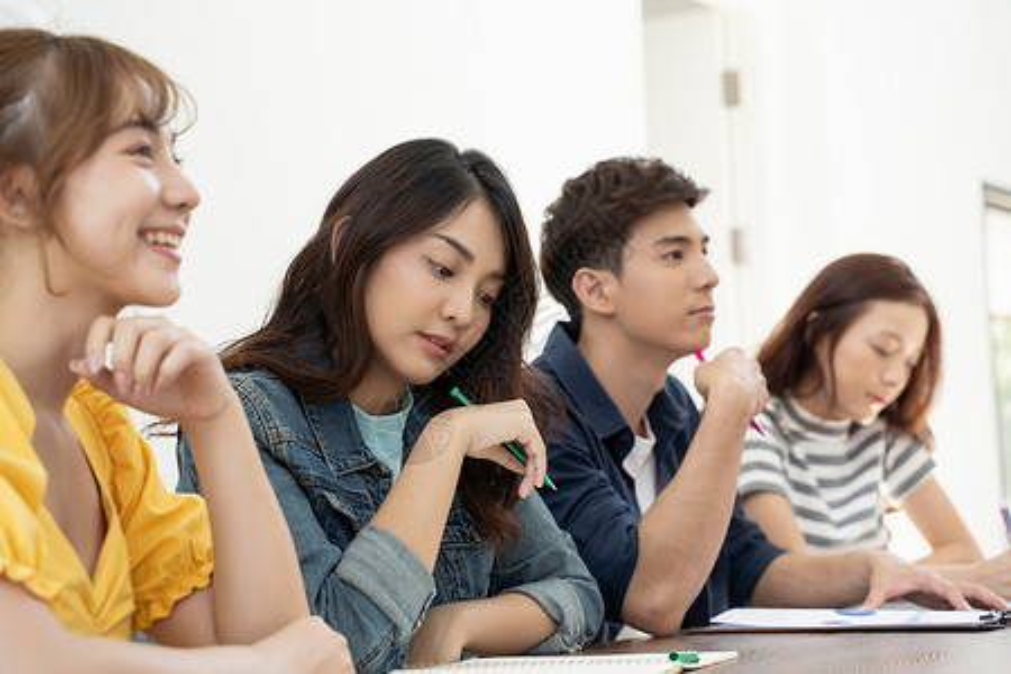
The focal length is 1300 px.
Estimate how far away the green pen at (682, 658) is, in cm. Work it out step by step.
Edges: (669, 658), (700, 657)
Actual size across the view ≈ 3.2 cm
Apparent size = √((700 - 669)² + (658 - 657)²) = 31 px
Distance = focal length · actual size / apparent size = 1300 · 3.2 / 31 = 134.2 cm
